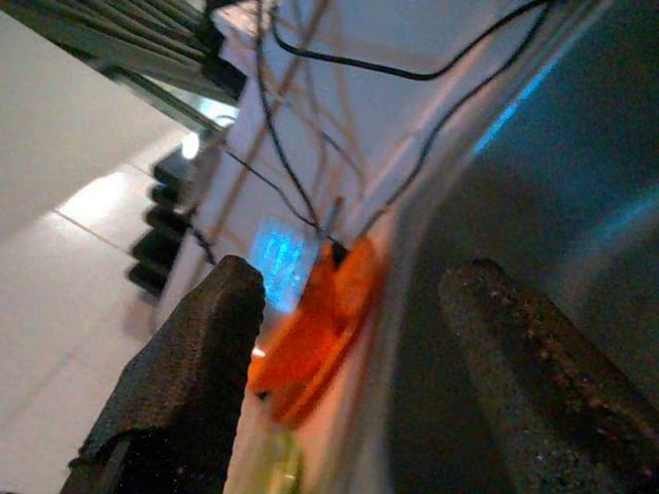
Operator: Given the point at (484,378) and the point at (395,48), return the one closer to the camera.
a) the point at (484,378)
b) the point at (395,48)
Robot: a
Operator: Work out how far the point at (514,54) is from the camera's viewpoint.
a) 0.186m
b) 0.578m
c) 0.396m
d) 0.271m
Robot: c
Operator: Estimate depth: the point at (482,160).
a) 0.383m
b) 0.675m
c) 0.218m
Robot: a
Operator: Figure out whether the point at (327,228) or the point at (150,351) is nearer the camera.
a) the point at (150,351)
b) the point at (327,228)
Robot: a
Operator: How far does the point at (526,329) lie from the point of view of this shot?
a) 0.115m
b) 0.186m
c) 0.044m
d) 0.071m
Robot: d
Operator: What is the distance between the point at (395,48) and the point at (150,351), measured point to point?
a) 0.226m
b) 0.116m
c) 0.440m
Robot: c
Operator: Find the real distance, not the image one, between the point at (484,378) and the point at (327,228).
a) 0.275m
b) 0.508m
Robot: b
